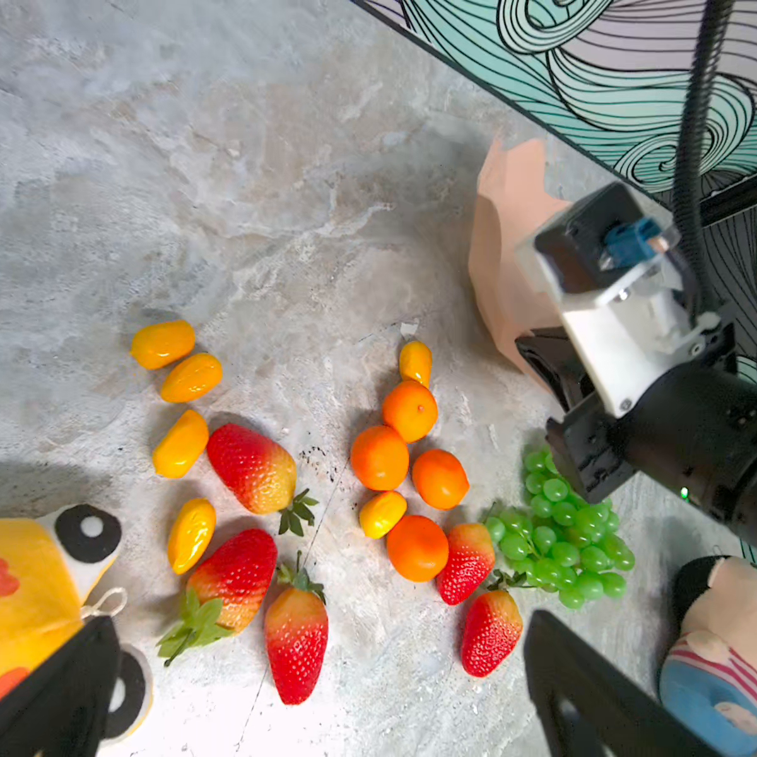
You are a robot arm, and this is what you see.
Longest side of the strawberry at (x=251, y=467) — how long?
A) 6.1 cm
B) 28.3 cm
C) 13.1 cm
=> A)
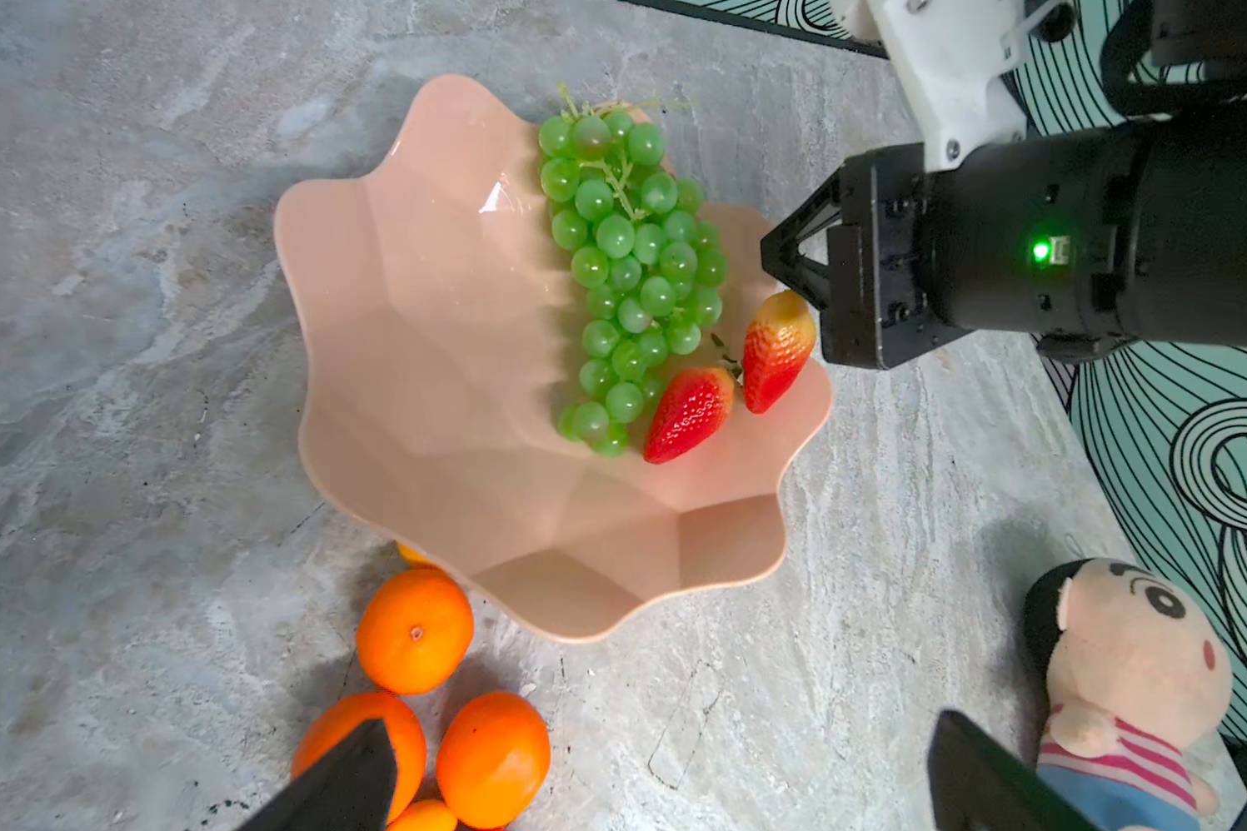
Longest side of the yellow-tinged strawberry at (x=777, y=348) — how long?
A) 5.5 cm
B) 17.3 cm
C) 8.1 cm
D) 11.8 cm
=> A)
